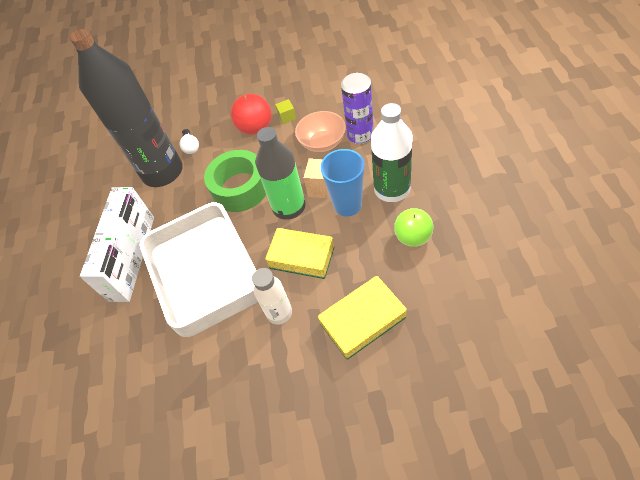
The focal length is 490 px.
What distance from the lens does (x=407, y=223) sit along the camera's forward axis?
2.576ft

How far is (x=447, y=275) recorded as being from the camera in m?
0.789

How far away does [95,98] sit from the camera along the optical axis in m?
0.787

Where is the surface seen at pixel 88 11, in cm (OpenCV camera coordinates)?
(-64.4, -63.6, 136.7)

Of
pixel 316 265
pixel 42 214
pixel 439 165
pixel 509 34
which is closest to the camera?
pixel 316 265

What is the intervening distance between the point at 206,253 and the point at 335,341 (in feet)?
0.965

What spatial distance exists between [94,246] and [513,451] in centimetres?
68.9

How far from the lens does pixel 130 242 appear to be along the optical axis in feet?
2.776

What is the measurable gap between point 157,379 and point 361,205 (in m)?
0.444

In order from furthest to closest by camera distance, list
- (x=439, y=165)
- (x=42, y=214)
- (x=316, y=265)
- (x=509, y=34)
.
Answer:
1. (x=509, y=34)
2. (x=42, y=214)
3. (x=439, y=165)
4. (x=316, y=265)

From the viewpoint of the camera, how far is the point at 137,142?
873 mm

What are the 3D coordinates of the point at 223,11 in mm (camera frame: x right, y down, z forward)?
(-251, -595, 1279)

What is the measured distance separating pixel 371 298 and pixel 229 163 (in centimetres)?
39.1

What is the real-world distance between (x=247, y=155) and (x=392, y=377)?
0.480 metres

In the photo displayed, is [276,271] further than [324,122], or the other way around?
[324,122]

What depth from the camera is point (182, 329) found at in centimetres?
76.4

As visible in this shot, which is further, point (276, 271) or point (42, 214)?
point (42, 214)

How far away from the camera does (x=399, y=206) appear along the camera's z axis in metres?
0.873

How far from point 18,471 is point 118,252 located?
0.345 m

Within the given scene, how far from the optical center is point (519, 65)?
1.026 m

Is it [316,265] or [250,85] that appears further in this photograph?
[250,85]

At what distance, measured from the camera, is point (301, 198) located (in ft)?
2.857

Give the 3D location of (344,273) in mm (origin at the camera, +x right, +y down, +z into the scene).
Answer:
(41, 56, 815)
